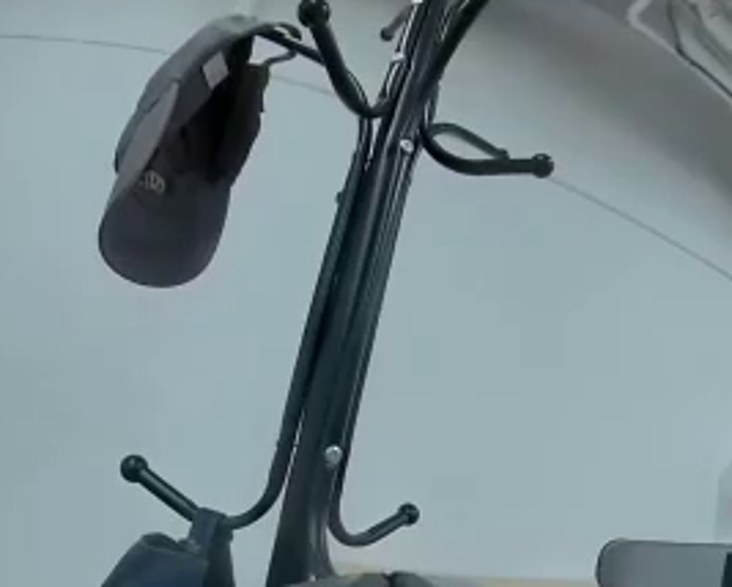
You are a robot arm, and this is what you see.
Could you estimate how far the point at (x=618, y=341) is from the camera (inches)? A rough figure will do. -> The camera is 56 inches from the point at (x=618, y=341).
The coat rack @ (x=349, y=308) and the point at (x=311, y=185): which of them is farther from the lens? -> The point at (x=311, y=185) lies farther out.
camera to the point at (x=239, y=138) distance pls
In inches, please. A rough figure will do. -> Somewhere near 18 inches.
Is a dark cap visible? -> yep
